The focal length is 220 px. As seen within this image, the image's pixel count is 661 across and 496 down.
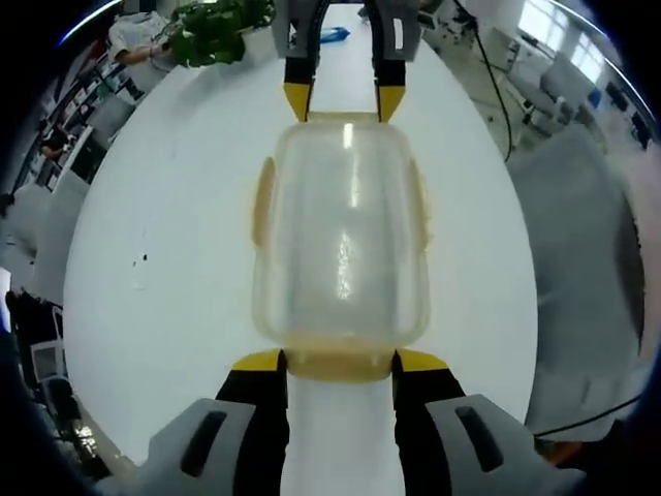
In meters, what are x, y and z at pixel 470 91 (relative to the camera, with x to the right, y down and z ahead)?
(1.447, -1.706, 1.591)

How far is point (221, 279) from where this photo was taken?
0.234 m

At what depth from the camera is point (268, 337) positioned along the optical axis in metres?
0.212

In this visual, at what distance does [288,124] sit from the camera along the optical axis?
1.009ft

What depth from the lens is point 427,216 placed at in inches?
9.61

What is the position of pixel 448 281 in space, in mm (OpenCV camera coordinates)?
(124, 37, 220)

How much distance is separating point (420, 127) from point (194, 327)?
0.430m

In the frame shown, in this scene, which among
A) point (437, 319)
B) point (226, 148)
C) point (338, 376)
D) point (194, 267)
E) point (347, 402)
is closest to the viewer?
point (338, 376)

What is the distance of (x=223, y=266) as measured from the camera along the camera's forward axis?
240mm

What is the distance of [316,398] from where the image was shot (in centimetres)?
18.9

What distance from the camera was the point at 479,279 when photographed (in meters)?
0.218

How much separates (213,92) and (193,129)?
16.0cm

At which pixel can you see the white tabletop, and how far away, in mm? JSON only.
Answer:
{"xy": [165, 257], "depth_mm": 249}

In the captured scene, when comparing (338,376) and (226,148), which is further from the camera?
(226,148)

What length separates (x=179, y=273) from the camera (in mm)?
240

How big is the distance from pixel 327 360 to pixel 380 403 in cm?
13.5

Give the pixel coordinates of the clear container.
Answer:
(341, 233)

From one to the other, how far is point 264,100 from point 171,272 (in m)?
0.348

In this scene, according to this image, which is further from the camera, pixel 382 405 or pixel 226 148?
pixel 226 148
